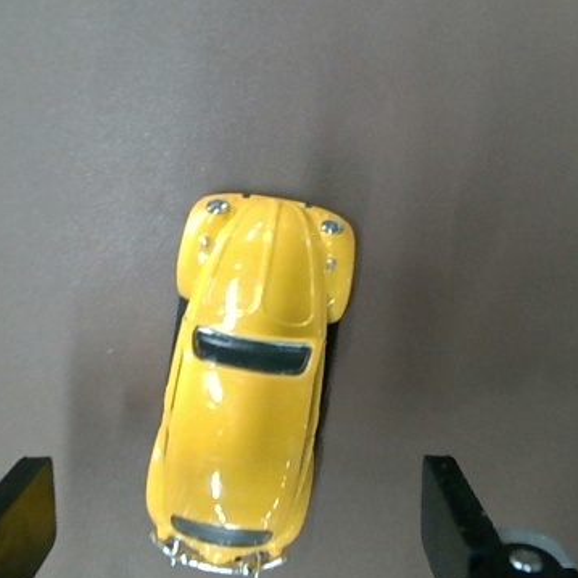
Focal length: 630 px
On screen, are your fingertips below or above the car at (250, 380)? below
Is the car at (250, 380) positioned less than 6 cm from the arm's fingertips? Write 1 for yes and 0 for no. 1
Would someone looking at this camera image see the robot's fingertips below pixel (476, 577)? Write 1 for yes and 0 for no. 0
